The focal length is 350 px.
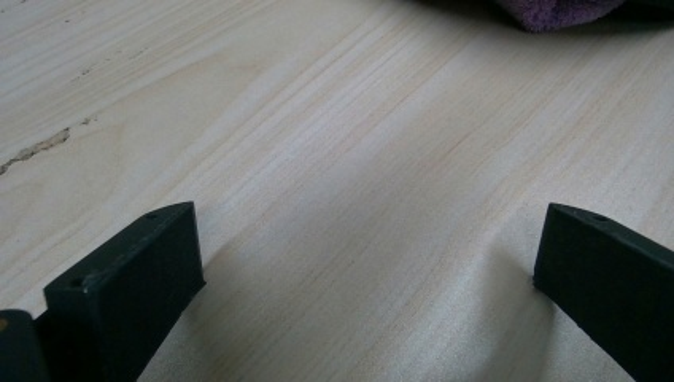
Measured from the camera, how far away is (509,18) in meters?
0.15

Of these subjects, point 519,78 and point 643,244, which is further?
point 519,78

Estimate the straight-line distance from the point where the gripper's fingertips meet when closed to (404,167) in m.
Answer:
0.02

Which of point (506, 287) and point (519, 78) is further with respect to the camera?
point (519, 78)

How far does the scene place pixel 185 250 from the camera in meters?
0.08

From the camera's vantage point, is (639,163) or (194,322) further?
(639,163)

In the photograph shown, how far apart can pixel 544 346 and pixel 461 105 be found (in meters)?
0.08

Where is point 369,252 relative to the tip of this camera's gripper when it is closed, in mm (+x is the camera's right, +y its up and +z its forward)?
(0, -11, -11)

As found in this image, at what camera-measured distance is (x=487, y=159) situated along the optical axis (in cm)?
11.6

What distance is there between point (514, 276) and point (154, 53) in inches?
6.04

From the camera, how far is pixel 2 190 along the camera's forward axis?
111 millimetres

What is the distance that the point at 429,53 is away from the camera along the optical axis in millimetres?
139

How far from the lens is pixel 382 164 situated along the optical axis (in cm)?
11.6

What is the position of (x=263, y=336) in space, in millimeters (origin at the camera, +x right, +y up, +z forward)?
(-20, -39, 92)

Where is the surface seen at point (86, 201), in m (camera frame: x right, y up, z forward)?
(-0.080, -0.003, 0.109)

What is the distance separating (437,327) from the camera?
9.3 centimetres

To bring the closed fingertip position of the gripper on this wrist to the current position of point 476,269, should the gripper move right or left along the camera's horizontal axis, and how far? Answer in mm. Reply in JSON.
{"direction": "right", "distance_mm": 31}

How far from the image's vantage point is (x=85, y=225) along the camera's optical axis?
106 millimetres

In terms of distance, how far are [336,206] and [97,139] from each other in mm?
87

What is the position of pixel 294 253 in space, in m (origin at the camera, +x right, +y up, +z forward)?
(-0.012, -0.018, 0.102)

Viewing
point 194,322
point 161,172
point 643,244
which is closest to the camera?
point 643,244

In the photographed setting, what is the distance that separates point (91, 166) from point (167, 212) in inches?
2.27

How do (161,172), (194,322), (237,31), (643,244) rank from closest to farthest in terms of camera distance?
(643,244) < (194,322) < (161,172) < (237,31)

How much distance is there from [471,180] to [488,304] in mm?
39

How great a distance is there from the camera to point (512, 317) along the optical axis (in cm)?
9.4

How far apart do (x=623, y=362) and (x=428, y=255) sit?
0.05 metres

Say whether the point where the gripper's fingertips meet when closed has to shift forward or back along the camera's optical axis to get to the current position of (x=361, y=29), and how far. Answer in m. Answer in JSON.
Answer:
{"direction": "forward", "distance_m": 0.032}
